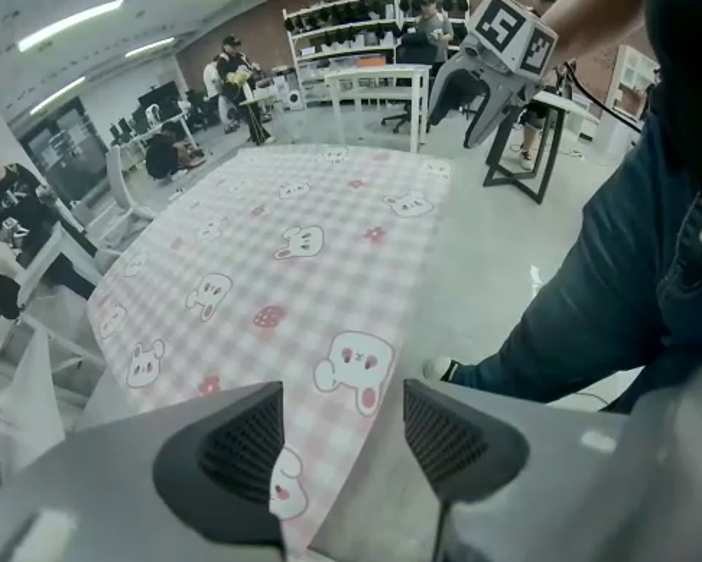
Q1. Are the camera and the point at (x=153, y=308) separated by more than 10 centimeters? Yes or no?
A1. yes

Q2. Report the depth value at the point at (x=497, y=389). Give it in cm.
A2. 52.1 centimeters

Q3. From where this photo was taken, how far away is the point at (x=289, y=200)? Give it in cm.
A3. 43.6 centimeters

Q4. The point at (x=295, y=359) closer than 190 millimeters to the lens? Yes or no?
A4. no

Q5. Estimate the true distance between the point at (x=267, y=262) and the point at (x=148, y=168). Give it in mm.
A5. 3251 millimeters

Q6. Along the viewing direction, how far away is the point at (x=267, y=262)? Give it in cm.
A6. 33.9 centimeters

